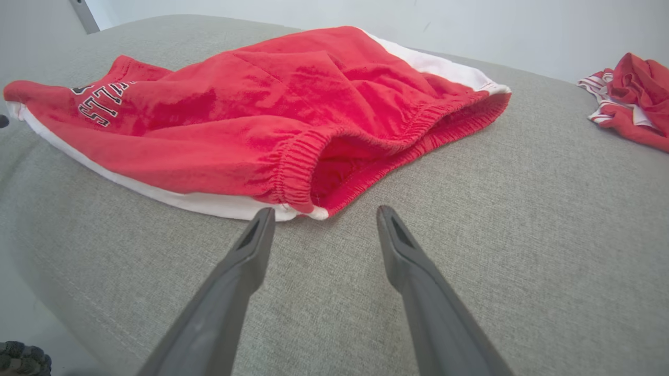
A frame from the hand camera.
Q: The spot at pixel (477, 302) is it farther from camera than the spot at pixel (428, 75)? Reply YES or NO.
A: NO
Q: The spot at pixel (254, 341) is it farther from camera than the spot at pixel (156, 202)? Reply YES or NO.
A: NO
Q: The spot at pixel (267, 218) is it farther from camera than the spot at pixel (607, 145)? Reply YES or NO.
A: NO
Q: I want to know how far the spot at pixel (599, 222) is from the spot at pixel (254, 341). Measure in cm. Number only.
A: 21.8
Q: what is distance between the spot at pixel (156, 202) and the spot at pixel (607, 145)
Measure in cm. Number only.
A: 35.8
Q: what depth is the spot at pixel (599, 222) at
Measure in cm. Number only.
A: 15.8
Q: What's the 3D distance the spot at pixel (267, 218) to the spot at pixel (428, 75), in cm? Number only.
A: 21.5
